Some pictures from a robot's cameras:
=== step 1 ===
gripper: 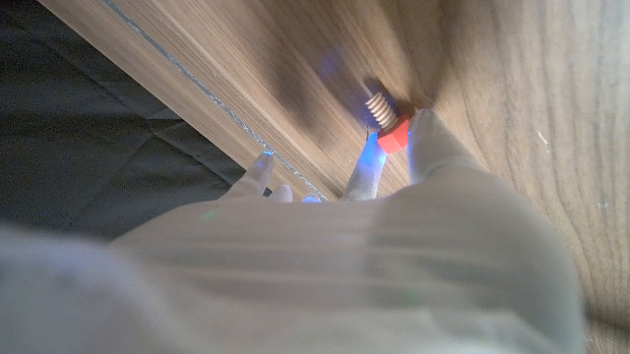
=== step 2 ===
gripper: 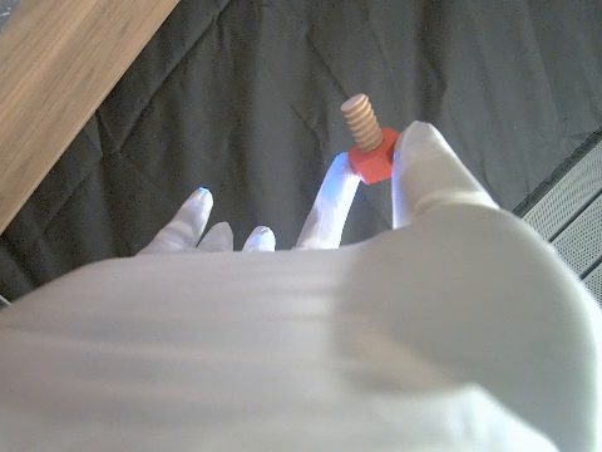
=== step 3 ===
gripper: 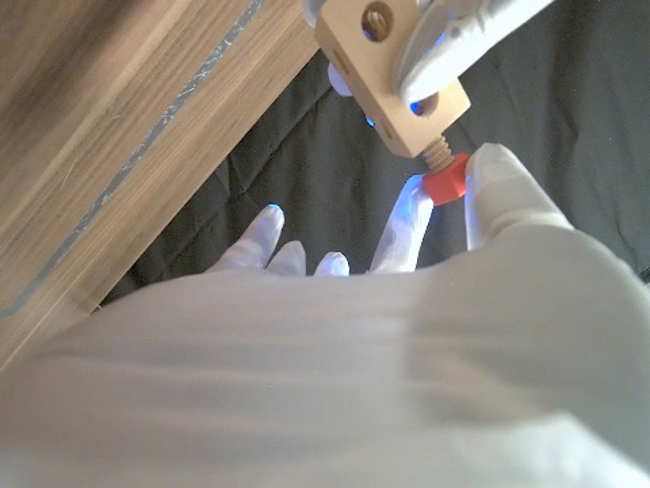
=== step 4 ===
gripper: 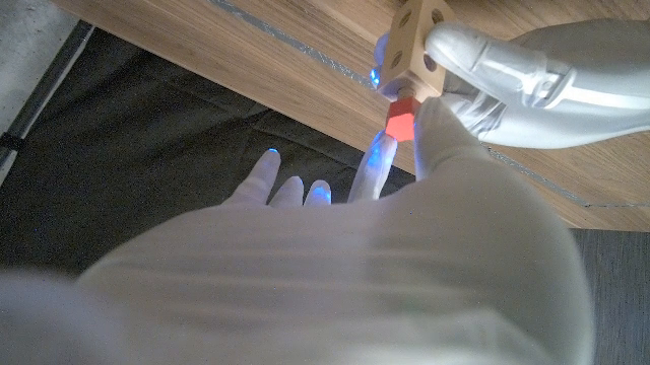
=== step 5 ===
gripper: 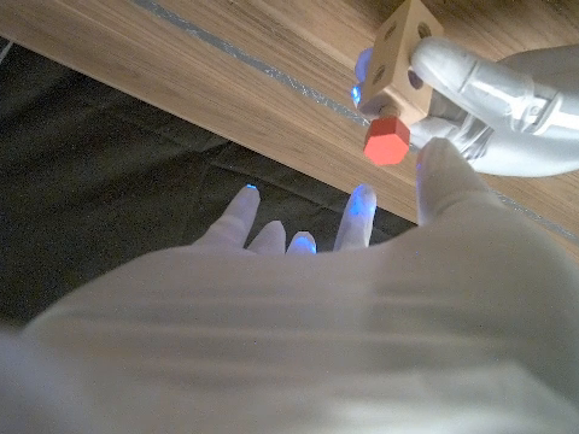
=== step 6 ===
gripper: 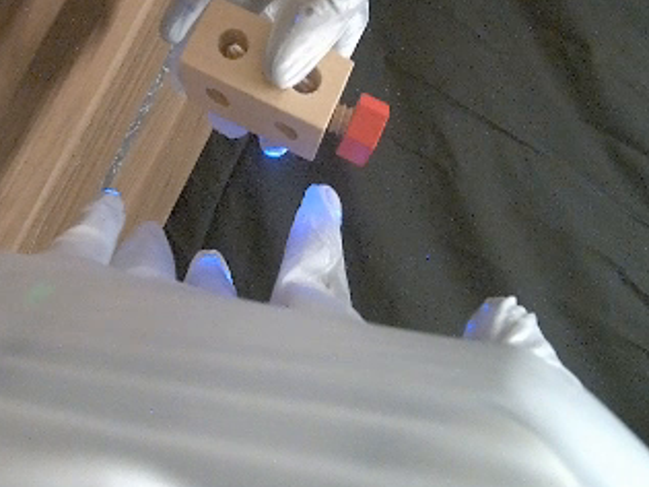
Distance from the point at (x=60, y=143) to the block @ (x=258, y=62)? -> 169 mm.
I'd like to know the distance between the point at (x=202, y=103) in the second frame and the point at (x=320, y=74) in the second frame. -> 231 mm.
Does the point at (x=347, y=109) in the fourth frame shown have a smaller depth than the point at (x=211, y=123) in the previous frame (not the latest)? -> Yes.
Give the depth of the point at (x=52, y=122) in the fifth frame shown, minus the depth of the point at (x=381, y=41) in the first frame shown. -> 426 mm.
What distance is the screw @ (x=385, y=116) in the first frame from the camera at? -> 137 mm.
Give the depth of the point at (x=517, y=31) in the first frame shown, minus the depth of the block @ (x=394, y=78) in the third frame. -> -27 mm.
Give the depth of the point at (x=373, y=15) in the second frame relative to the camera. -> 559 mm.
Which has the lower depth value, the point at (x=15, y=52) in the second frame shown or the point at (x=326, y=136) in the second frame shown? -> The point at (x=15, y=52) in the second frame shown.
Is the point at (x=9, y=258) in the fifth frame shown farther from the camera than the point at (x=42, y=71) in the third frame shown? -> Yes.
